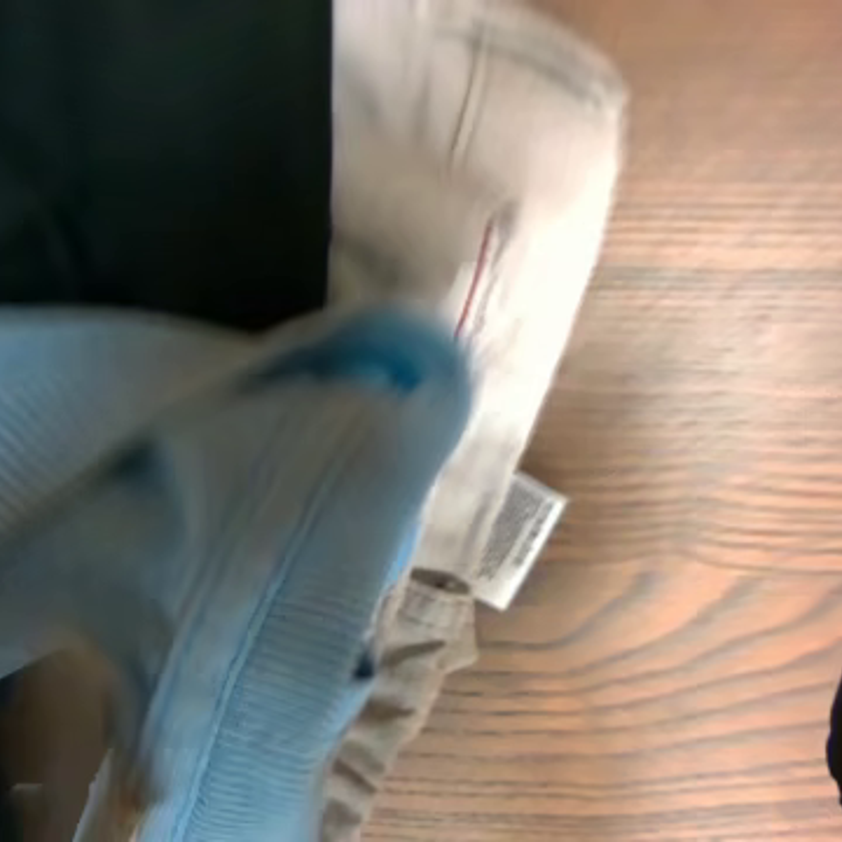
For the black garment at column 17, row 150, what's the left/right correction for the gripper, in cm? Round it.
Looks like 8 centimeters to the left.
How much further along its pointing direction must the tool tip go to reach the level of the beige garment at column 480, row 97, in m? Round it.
Approximately 0.11 meters.
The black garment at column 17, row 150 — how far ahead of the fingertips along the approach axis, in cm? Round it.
Still 7 centimeters.
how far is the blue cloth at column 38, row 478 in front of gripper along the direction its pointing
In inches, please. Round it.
About 1 inch along the axis.
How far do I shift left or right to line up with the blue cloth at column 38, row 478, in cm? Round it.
My estimate is 6 centimeters to the left.
